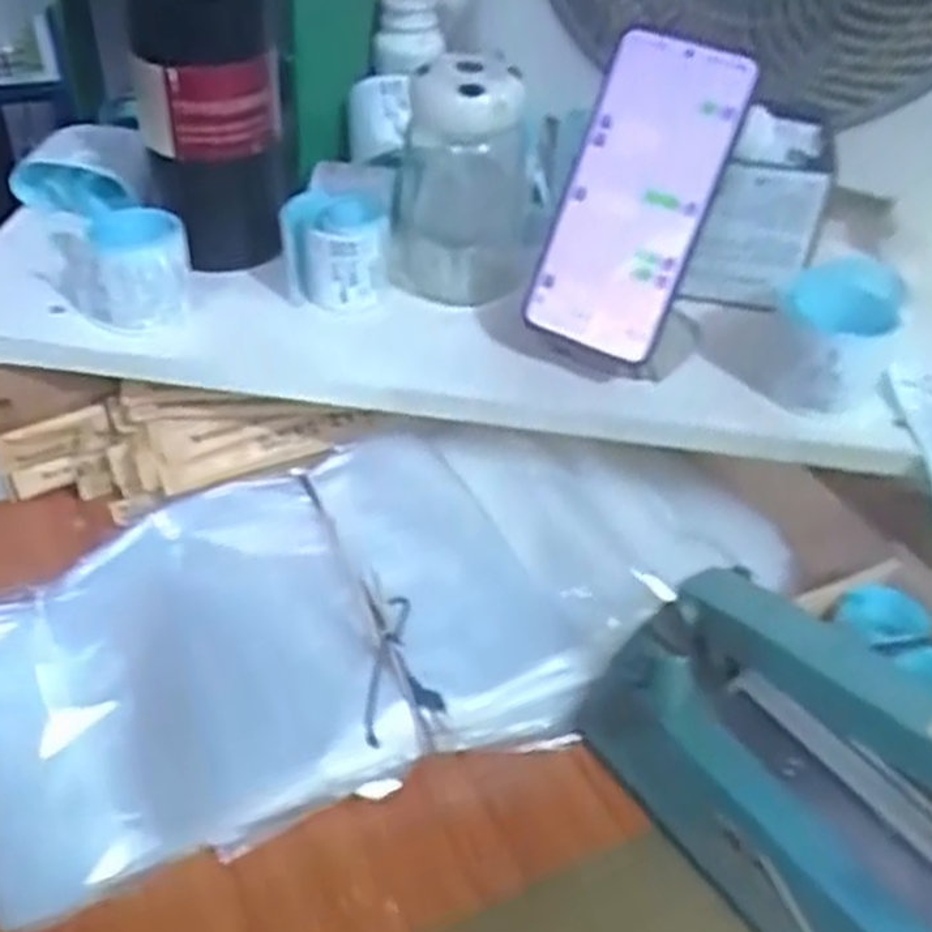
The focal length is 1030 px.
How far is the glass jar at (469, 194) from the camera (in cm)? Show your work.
Edge pixels: (479, 52), (450, 304)
Real size: about 15.3 cm
Size in the image = sqrt((479 - 450)^2 + (304 - 52)^2) = 254 px
Distance = focal length * real size / size in the image = 1030 * 15.3 / 254 = 62.0 cm
